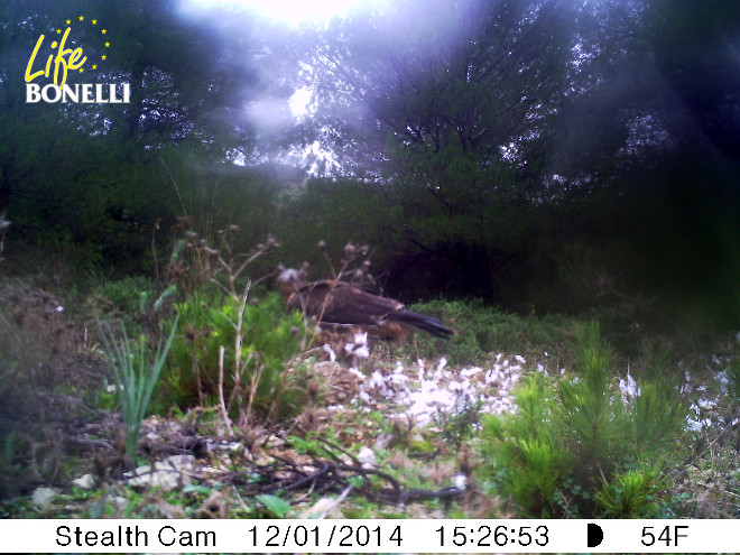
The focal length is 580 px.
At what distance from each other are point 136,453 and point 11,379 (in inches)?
15.7

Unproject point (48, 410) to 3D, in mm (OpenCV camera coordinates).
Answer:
(-808, 336, 1472)

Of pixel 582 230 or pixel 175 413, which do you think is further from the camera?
pixel 582 230

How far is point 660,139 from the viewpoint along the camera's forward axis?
337 centimetres

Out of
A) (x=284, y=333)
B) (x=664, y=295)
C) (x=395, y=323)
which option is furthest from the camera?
(x=664, y=295)

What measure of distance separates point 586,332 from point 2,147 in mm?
3614

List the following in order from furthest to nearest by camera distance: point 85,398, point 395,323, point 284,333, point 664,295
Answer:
point 664,295, point 395,323, point 284,333, point 85,398

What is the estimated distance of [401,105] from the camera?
3.84 meters

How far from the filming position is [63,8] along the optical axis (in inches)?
139

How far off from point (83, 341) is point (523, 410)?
5.50 feet

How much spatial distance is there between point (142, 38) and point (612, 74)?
2.96 m

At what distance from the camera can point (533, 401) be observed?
1.52 meters

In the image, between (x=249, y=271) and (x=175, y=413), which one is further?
(x=249, y=271)

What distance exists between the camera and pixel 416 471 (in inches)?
59.5

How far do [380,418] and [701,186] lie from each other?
2.33 meters

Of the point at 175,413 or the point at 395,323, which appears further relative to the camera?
the point at 395,323

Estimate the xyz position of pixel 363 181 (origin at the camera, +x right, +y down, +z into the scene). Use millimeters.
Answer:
(-38, -601, 3648)

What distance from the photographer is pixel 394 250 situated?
12.0 ft

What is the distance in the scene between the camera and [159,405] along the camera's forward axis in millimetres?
1877

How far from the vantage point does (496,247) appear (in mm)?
3801

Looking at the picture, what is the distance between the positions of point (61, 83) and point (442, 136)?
2228 millimetres

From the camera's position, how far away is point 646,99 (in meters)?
3.44

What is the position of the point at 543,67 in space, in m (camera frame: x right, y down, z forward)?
(1.14, -1.38, 3.84)
